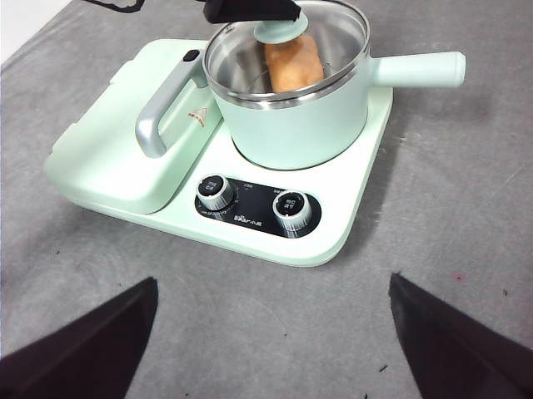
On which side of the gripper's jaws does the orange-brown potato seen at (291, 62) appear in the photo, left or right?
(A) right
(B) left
A
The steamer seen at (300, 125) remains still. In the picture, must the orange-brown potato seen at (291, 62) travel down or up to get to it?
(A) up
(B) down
B
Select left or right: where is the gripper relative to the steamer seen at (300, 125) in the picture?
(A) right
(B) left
B
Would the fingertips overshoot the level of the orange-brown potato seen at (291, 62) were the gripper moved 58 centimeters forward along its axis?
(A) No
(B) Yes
B
